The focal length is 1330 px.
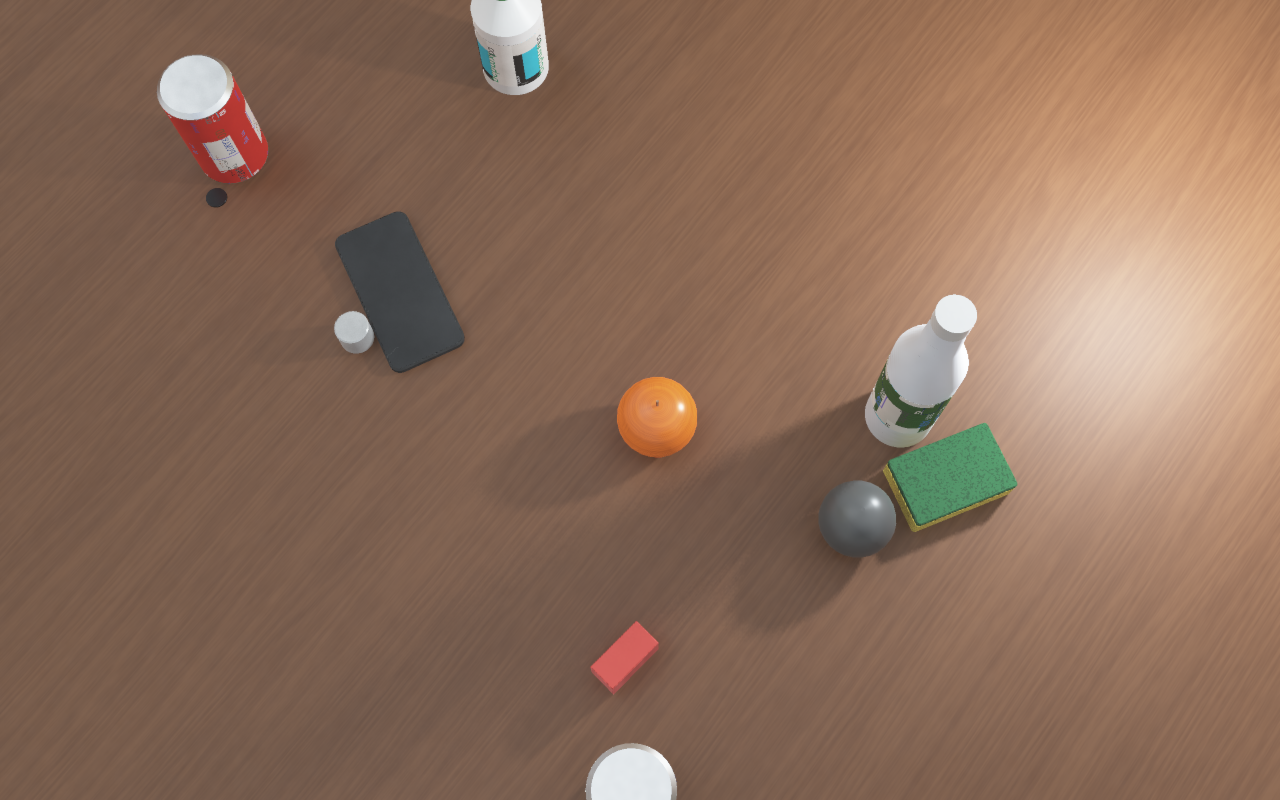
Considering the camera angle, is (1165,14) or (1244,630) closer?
(1244,630)

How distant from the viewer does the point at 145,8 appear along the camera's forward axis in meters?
1.318

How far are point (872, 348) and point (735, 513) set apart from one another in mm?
199

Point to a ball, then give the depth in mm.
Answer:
(857, 519), 1079 mm

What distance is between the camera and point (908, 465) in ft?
3.710

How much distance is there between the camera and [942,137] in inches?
49.84

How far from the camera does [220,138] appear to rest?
3.862ft

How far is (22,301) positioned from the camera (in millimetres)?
1215

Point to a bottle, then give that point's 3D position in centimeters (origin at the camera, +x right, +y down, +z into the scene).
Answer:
(921, 375), at (21.6, -1.9, 102.1)

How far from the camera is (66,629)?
111.7 centimetres

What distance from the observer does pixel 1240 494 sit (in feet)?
3.772

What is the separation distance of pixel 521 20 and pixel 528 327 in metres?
0.274

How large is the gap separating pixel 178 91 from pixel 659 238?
1.447 ft

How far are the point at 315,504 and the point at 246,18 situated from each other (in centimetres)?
50.7

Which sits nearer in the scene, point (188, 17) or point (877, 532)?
point (877, 532)

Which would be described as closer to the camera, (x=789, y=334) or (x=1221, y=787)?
(x=1221, y=787)

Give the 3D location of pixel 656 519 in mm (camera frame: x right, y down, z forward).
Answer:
(14, 103, 1145)

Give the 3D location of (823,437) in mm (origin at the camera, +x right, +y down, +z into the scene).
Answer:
(162, 33, 1169)

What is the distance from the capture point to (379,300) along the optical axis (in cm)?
120.5
